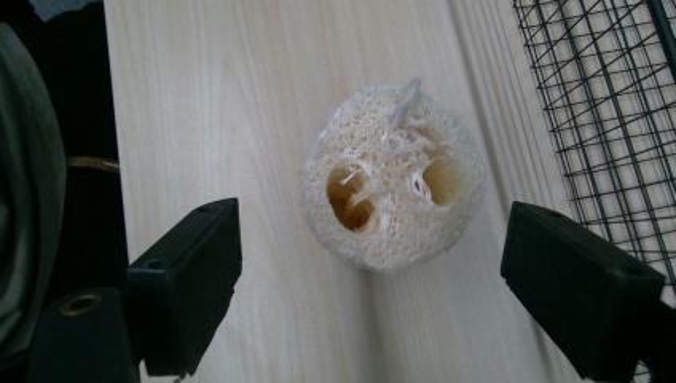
Measured side to side, is the loofah sponge larger than 24 millimetres? True or false? True
What's the depth to the loofah sponge? Approximately 111 millimetres
